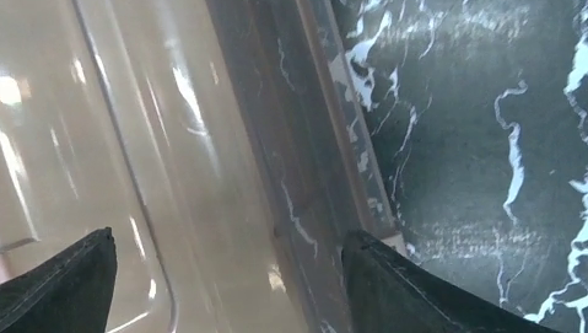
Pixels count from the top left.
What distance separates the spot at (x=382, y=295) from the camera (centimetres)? 11.3
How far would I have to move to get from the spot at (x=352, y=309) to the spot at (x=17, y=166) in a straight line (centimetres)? 12.0
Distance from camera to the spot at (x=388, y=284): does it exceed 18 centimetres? no
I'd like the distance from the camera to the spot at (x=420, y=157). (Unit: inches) 13.5
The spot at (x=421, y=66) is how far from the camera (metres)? 0.333
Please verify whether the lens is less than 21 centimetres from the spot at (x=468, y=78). no
